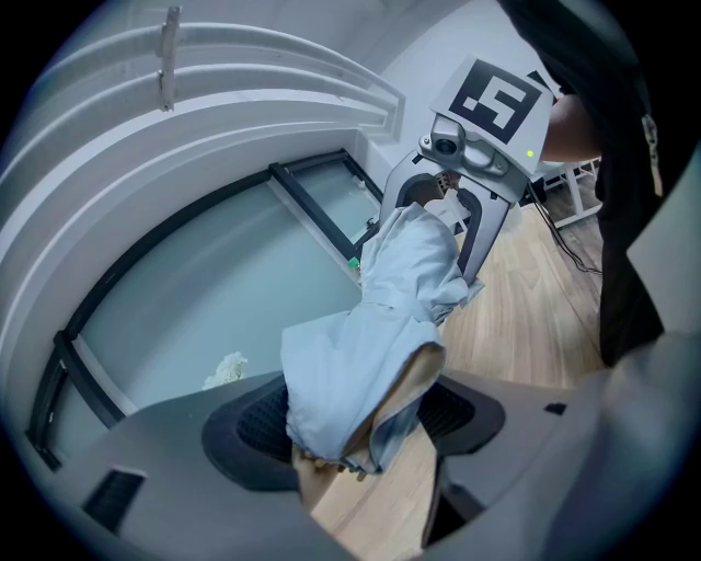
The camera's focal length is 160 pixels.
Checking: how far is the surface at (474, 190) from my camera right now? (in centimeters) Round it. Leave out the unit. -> 11
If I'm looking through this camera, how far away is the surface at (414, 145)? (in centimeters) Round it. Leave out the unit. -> 179
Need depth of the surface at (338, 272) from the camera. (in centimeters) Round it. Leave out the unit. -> 119
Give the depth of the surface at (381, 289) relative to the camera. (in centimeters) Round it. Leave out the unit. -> 12
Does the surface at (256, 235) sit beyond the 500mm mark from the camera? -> Yes.
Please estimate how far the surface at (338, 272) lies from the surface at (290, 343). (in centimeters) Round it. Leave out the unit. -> 110
